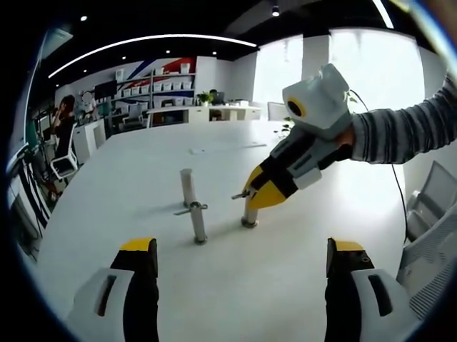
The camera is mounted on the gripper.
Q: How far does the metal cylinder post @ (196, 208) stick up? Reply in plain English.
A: Its top is 6.3 cm up.
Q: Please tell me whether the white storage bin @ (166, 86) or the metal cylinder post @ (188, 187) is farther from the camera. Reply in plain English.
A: The white storage bin is further away.
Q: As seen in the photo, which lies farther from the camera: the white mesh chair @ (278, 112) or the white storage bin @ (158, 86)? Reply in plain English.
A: The white storage bin sits farther back.
